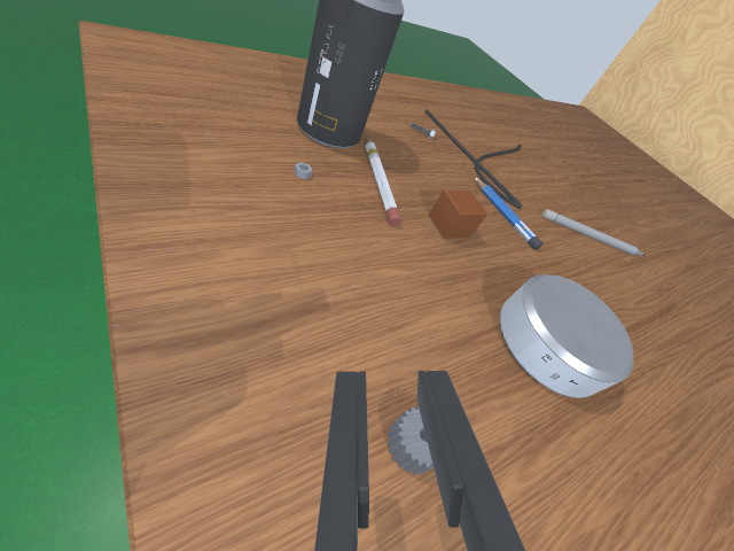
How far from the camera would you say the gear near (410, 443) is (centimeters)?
It's 16.6 cm away.

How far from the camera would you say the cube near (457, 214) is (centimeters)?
It's 28.7 cm away.

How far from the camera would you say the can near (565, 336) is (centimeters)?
It's 22.2 cm away.

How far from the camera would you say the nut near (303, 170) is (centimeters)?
It's 29.0 cm away.

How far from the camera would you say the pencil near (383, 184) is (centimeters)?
It's 31.0 cm away.

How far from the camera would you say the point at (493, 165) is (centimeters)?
It's 43.6 cm away.

